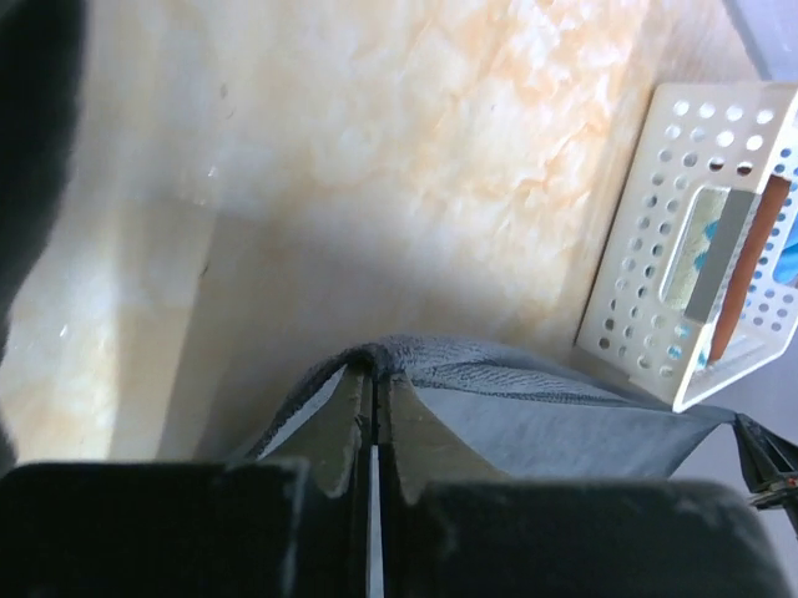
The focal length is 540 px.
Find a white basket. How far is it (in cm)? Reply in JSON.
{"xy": [758, 130], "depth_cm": 29.9}
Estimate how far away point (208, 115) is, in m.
0.173
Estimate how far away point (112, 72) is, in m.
0.152
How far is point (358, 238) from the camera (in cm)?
23.1
